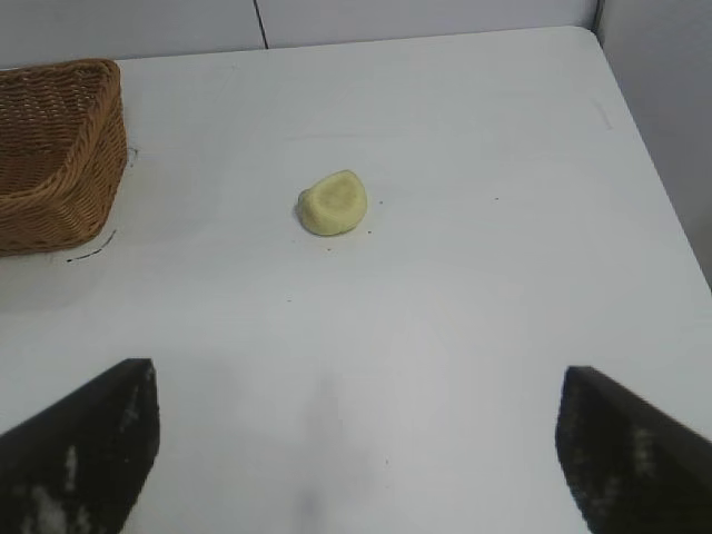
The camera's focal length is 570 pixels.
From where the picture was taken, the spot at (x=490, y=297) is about 426 millimetres away.
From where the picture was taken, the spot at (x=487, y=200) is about 495 millimetres away.
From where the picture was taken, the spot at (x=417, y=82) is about 629 millimetres away.
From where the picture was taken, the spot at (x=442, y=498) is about 333 millimetres away.
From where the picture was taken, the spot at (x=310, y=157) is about 555 millimetres away.
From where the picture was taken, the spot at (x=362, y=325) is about 419 millimetres away.
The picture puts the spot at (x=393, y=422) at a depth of 367 millimetres.
